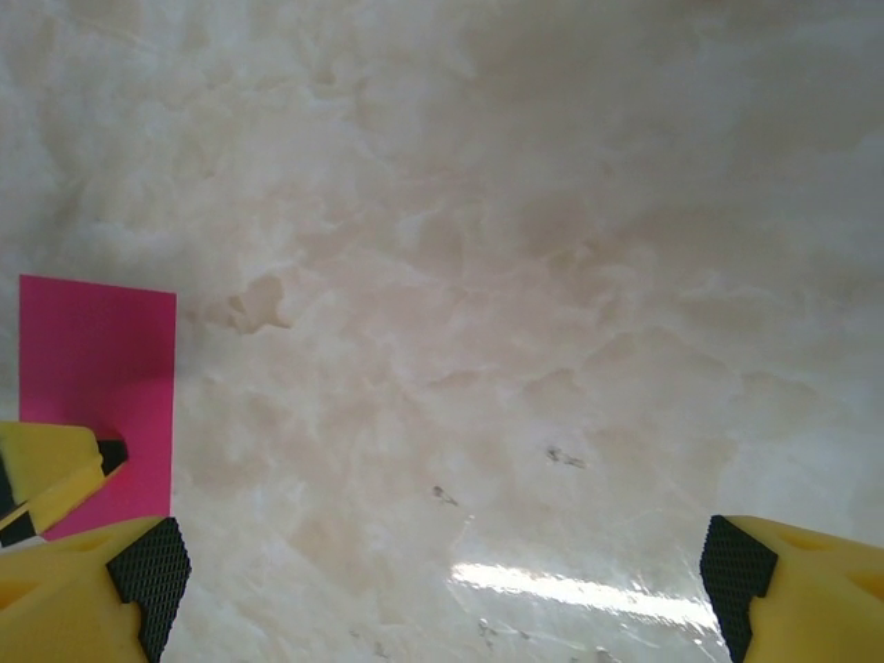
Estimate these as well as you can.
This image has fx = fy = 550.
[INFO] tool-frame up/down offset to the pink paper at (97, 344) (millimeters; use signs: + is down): 81
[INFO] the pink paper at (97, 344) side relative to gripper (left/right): left
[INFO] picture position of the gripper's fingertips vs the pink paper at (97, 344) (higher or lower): lower
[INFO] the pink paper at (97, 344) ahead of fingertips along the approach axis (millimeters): 240
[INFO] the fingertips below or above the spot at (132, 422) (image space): below
